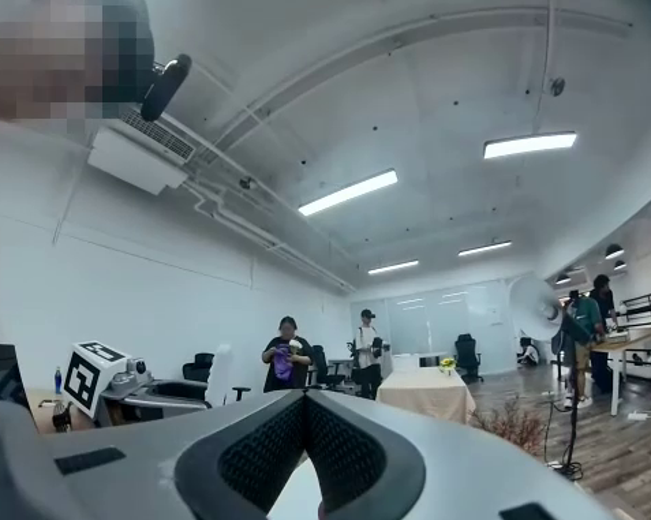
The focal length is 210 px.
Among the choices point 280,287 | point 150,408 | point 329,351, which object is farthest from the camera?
point 329,351

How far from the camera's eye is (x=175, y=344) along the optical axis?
188.9 cm

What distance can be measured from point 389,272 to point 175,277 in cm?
527.2

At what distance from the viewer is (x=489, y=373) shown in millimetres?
3872

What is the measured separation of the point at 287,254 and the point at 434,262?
4060mm

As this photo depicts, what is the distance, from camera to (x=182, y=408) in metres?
0.155

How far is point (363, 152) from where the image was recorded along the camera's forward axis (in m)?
2.821

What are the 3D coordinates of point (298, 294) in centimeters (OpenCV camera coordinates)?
(-58.0, 72.3, 432.8)

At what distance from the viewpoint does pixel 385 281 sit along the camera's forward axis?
231.79 inches

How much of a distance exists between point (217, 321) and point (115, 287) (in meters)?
1.355

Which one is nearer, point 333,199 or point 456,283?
point 333,199

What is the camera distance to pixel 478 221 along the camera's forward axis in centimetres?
450.6

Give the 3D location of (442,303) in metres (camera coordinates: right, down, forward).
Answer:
(3.087, 1.062, 4.999)

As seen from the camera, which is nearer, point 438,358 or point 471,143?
point 471,143

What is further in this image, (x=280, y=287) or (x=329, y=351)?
(x=329, y=351)

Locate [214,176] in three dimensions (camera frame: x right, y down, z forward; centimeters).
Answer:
(-144.6, -115.7, 250.5)

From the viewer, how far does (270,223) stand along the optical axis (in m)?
3.840

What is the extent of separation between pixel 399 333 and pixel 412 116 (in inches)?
189.86

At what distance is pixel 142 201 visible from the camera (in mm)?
1963

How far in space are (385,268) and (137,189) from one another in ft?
15.900

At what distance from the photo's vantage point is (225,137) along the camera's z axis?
6.969ft

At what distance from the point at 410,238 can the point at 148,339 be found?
5726 mm

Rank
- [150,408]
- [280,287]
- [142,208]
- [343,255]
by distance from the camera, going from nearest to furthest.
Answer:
[150,408] < [142,208] < [280,287] < [343,255]
